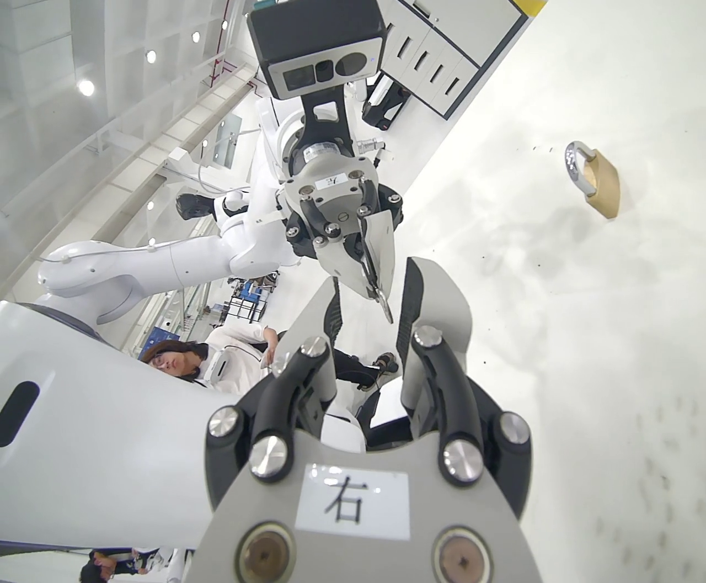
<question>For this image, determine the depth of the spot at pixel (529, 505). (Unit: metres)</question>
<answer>Estimated at 0.181 m.</answer>
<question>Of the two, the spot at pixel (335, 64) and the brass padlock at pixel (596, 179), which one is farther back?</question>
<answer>The brass padlock at pixel (596, 179) sits farther back.</answer>
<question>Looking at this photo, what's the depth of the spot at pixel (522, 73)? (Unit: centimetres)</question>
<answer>Maybe 33.9 cm.</answer>
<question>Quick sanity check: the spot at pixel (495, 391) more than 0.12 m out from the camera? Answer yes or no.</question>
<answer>Yes</answer>
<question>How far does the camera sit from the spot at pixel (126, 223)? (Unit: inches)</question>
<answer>The spot at pixel (126, 223) sits about 153.6 in away.</answer>
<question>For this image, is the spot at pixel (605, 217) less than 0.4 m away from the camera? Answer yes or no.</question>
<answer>Yes</answer>
